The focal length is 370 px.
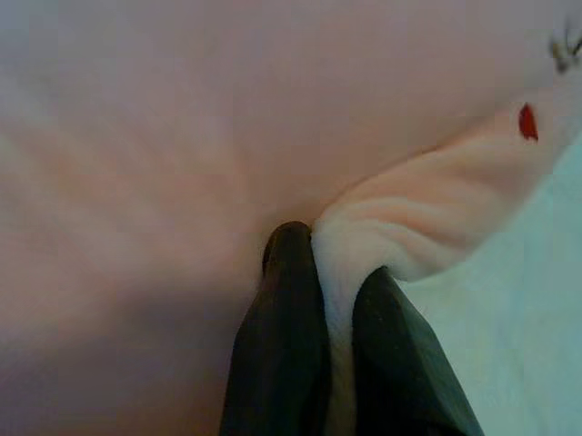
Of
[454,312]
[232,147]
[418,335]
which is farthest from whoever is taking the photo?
[454,312]

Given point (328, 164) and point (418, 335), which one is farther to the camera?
point (328, 164)

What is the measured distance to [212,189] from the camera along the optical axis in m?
0.08

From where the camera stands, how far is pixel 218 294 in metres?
0.08

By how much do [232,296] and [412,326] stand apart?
0.131 ft

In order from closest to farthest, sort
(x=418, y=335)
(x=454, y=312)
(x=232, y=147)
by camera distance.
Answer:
(x=418, y=335) → (x=232, y=147) → (x=454, y=312)

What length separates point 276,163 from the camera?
8.6 cm

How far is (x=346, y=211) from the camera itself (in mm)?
83

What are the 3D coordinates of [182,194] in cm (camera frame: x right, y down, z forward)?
(-2.3, -0.5, 7.9)

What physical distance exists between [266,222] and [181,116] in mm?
30

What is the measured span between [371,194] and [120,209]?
0.06 metres

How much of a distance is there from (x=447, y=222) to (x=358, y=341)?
0.163 feet

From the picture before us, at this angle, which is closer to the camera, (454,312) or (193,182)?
(193,182)

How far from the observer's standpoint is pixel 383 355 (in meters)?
0.06

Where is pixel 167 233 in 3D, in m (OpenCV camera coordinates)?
(-0.026, 0.004, 0.078)

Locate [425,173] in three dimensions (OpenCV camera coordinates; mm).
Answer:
(34, -11, 94)

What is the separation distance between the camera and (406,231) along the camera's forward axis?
8.7 cm

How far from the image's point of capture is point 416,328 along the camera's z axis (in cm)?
6.2

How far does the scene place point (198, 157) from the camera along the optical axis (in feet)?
0.26

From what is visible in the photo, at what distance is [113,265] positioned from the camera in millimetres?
75

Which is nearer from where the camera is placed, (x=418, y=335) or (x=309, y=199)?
(x=418, y=335)
